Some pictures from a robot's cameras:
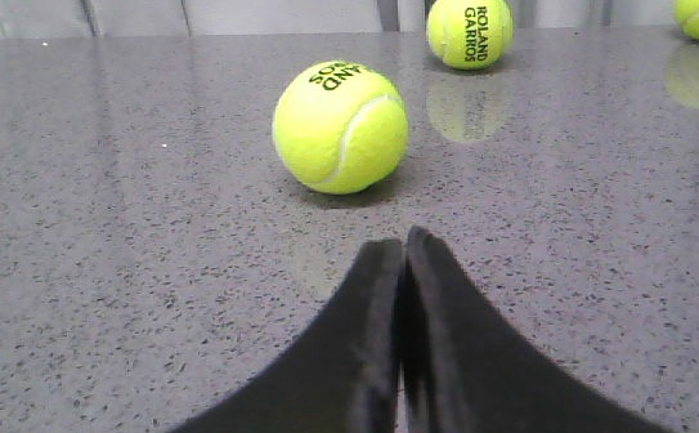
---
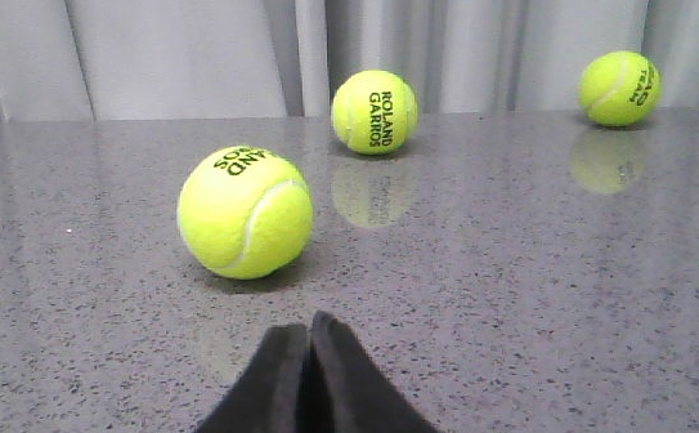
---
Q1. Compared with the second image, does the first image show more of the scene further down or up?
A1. down

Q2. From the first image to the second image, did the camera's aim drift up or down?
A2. up

